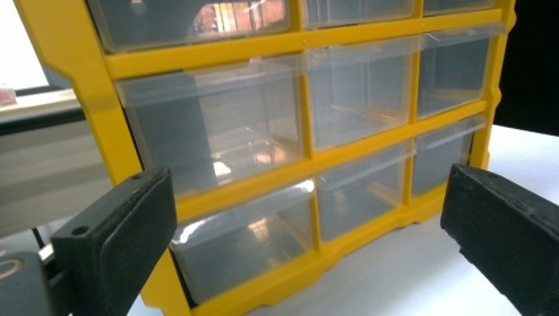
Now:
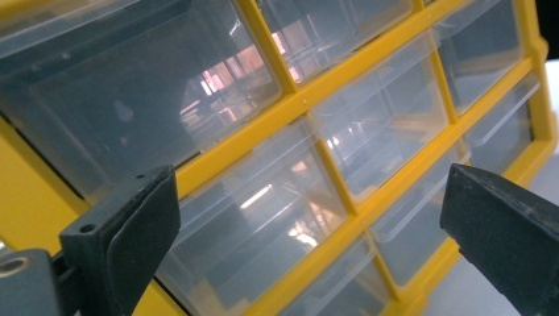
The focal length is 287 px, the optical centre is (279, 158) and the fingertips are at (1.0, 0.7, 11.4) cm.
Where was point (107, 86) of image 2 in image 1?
out of view
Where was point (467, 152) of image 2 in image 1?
[414, 149]
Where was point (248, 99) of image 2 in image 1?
[254, 30]
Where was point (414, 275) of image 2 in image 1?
[338, 237]
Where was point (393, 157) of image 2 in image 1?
[354, 128]
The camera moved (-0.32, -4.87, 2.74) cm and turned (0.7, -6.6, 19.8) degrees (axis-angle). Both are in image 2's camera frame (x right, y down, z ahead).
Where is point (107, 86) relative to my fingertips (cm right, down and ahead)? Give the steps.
In image 1: out of view, so can't triangulate
Depth ≈ 12.5 cm
Right of the camera = (x - centre x) · depth / focal length = (107 - 279) · 12.5 / 287 = -7.5 cm
Down from the camera = (y - centre y) · depth / focal length = (86 - 158) · 12.5 / 287 = -3.1 cm
Offset = (right, down, depth) - fingertips = (-7.5, -3.1, 12.5) - (1.0, 0.7, 11.4) = (-8.5, -3.8, 1.1) cm
Between the fingers? no
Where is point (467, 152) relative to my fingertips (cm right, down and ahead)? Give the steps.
In image 1: (414, 149)
Lens distortion: small
Corrected for the turn = (414, 149) rotated by (-0.7, 6.6, -19.8) degrees = (445, 98)
Shift in y = 98 - 152 = -54 px
Pixels from centre = 98 - 158 = -60 px
Depth = (focal length · move down - pixels from centre · move ahead) / shift = (287 · (-4.87) - (-60) · 2.74) / (-54) = (-1397.69 - (-164.4)) / (-54) = -1233.29 / (-54) = 22.8 cm
Right of the camera = (x - centre x) · depth / focal length = (467 - 279) · 22.8 / 287 = 14.9 cm
Down from the camera = (y - centre y) · depth / focal length = (152 - 158) · 22.8 / 287 = -0.5 cm
Offset = (right, down, depth) - fingertips = (14.9, -0.5, 22.8) - (1.0, 0.7, 11.4) = (13.9, -1.2, 11.4) cm
Between the fingers? no
